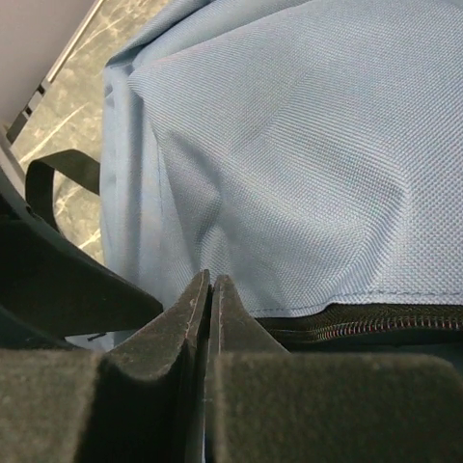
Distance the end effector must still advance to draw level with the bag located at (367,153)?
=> ~3.8 centimeters
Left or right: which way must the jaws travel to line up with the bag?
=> right
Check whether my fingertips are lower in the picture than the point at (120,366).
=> no
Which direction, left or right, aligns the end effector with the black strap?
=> left
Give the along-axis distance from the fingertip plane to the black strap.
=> ~22.9 centimeters
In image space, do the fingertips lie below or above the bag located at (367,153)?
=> below
